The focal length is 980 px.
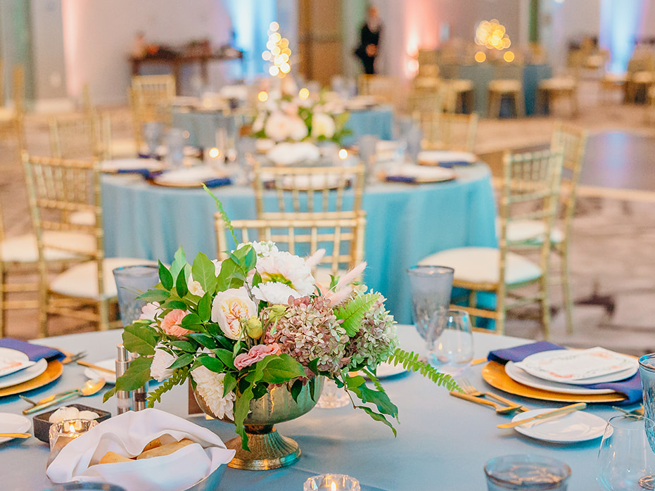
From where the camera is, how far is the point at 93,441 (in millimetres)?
1329

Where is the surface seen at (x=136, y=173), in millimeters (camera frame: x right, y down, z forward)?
(-846, -318, 4440)

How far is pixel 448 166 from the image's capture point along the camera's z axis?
4744 millimetres

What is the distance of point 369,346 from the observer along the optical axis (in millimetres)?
1428

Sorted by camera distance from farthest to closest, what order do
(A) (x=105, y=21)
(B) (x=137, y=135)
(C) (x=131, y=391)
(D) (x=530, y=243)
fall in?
(A) (x=105, y=21) > (B) (x=137, y=135) > (D) (x=530, y=243) > (C) (x=131, y=391)

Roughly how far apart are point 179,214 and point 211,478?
277 cm

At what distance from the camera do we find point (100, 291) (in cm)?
380

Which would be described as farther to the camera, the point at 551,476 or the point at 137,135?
the point at 137,135

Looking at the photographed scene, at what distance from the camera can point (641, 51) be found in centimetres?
1601

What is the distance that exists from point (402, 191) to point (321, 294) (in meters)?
2.61

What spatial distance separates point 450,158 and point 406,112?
295 centimetres

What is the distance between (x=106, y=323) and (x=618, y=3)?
18.1 metres

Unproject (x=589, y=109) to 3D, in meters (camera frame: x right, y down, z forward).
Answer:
(4.18, -2.17, 15.52)

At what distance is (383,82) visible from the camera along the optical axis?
8.33 m

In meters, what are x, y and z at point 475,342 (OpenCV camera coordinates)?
(0.32, 0.21, 2.12)

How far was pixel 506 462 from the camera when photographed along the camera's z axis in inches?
39.3

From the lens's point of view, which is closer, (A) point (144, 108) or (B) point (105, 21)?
(A) point (144, 108)

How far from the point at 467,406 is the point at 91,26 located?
13.7m

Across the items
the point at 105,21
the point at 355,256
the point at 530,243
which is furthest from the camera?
the point at 105,21

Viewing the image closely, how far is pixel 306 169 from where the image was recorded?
11.4 feet

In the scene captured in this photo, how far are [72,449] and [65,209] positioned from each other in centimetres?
295

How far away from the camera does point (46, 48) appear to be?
1385 centimetres

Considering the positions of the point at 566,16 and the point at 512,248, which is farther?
the point at 566,16
